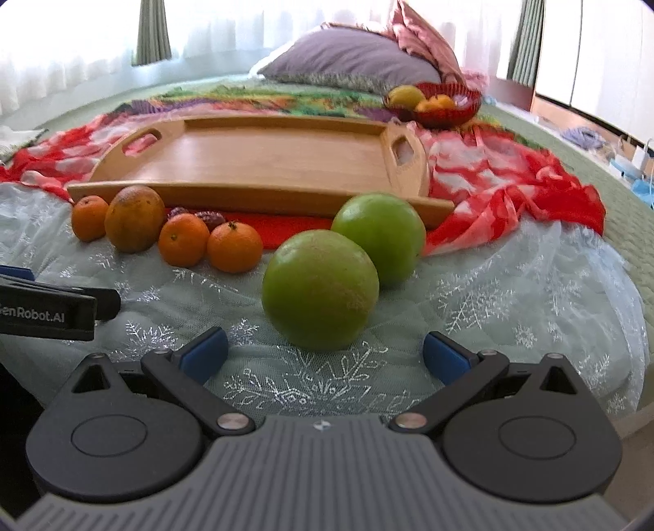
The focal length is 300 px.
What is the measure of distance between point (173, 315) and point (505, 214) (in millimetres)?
263

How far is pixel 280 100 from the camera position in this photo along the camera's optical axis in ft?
1.82

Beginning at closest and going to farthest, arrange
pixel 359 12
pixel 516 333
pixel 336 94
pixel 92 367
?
pixel 92 367
pixel 516 333
pixel 336 94
pixel 359 12

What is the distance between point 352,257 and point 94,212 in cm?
21.4

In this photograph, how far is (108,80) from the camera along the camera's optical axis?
113.6cm

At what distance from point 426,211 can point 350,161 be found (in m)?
0.13

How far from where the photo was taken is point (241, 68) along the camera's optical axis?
1.49 m

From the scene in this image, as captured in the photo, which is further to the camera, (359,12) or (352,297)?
(359,12)

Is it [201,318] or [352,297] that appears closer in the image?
[352,297]

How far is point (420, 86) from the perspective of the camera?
2.013ft

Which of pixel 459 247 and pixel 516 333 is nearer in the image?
pixel 516 333

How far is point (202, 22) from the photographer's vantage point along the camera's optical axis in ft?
4.20

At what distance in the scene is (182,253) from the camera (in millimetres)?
176

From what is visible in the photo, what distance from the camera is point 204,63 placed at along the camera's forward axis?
57.63 inches

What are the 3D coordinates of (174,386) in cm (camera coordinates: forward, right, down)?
(6.6, -3.8, 3.2)

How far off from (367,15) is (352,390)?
1778mm

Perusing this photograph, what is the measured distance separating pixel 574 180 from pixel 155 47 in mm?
1958

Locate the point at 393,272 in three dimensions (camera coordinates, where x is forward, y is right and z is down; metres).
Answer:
(0.166, 0.038, 0.007)

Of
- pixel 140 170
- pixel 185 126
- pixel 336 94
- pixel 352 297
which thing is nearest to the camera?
pixel 352 297

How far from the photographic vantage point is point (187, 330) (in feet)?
0.47

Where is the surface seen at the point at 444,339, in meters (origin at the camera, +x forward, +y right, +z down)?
(0.113, 0.048, 0.032)

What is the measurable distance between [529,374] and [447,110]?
550 millimetres

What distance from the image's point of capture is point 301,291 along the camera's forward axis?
0.408 ft
